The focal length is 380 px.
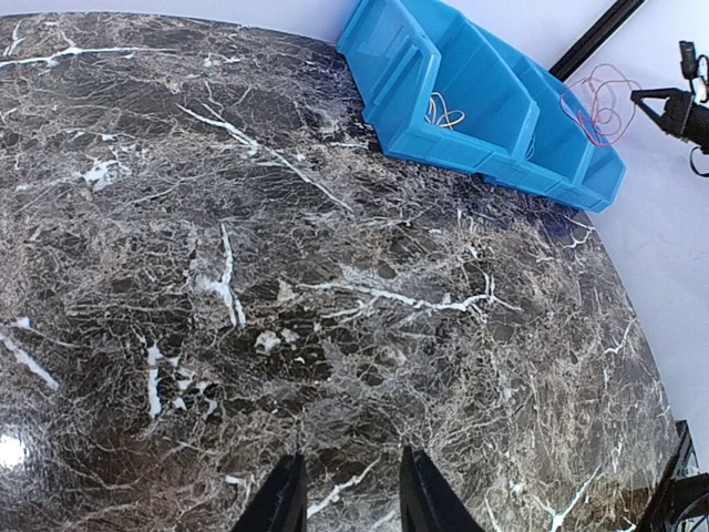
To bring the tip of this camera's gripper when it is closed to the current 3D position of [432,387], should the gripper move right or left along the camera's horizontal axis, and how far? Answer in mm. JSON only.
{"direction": "right", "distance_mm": 59}

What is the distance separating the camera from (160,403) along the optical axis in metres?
0.171

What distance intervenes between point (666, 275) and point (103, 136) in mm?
809

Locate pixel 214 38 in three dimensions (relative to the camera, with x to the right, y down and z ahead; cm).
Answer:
(-13.9, -24.3, 33.6)

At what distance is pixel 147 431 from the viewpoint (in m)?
0.162

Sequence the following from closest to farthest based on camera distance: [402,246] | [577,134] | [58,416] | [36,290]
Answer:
[58,416] < [36,290] < [402,246] < [577,134]

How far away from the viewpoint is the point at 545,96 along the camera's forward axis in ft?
1.543

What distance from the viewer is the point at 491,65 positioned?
379 mm

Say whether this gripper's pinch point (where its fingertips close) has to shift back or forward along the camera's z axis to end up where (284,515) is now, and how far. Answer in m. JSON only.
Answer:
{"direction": "back", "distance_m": 0.021}

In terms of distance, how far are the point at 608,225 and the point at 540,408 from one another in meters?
0.500

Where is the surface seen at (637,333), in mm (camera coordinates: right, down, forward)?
(468, 105, 478)

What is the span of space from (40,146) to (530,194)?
1.812 ft

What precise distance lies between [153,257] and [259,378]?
0.312 ft

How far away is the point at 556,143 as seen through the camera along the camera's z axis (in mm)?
459

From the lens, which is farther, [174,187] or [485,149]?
[485,149]

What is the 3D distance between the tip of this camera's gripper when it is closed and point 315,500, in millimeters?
118

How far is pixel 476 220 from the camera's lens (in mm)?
381

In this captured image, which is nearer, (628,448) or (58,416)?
(58,416)

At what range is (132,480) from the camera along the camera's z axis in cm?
14.6

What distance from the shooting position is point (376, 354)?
24.7 centimetres

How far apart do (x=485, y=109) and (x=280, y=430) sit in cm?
38.9

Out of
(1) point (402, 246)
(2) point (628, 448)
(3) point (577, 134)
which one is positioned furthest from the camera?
(3) point (577, 134)

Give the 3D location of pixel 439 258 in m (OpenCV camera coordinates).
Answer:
(0.081, -0.008, 0.322)

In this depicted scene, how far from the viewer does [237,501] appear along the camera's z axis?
164 millimetres

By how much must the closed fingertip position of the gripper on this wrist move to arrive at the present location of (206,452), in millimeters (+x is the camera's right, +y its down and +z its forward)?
(-74, 41, 78)

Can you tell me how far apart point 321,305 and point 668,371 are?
0.681 metres

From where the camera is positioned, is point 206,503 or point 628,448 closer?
point 206,503
